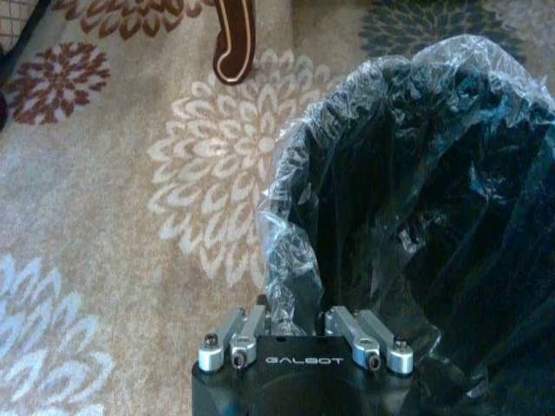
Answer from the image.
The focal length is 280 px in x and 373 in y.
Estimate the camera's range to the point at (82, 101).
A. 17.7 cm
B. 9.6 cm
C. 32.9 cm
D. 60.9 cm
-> D
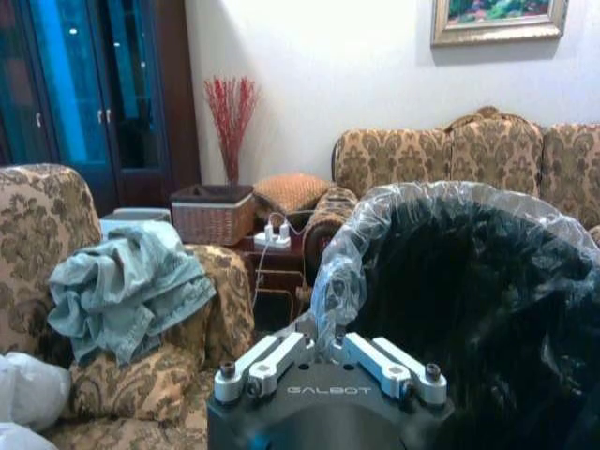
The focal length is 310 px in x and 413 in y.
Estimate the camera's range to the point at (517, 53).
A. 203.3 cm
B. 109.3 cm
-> A
